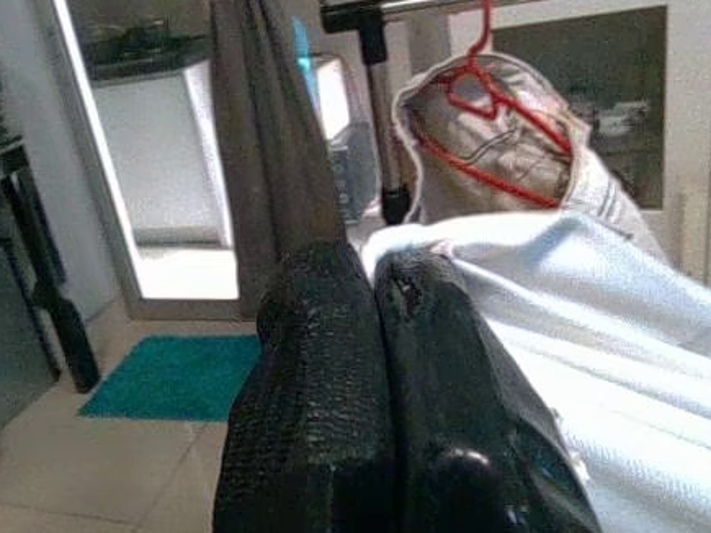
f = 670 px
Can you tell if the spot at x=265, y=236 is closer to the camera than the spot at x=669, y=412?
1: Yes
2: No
2: No
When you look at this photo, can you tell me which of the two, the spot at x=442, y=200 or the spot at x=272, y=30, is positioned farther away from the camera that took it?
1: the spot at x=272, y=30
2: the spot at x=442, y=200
1: the spot at x=272, y=30
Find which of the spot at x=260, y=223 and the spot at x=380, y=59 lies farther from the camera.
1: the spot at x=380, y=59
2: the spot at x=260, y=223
2: the spot at x=260, y=223
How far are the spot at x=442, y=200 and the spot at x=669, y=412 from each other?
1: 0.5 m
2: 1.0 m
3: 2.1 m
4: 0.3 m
1: 0.5 m
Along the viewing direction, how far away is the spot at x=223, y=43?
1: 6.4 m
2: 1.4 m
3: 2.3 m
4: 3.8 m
2: 1.4 m
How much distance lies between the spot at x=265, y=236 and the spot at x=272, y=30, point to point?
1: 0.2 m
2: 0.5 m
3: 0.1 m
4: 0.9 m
2: 0.5 m
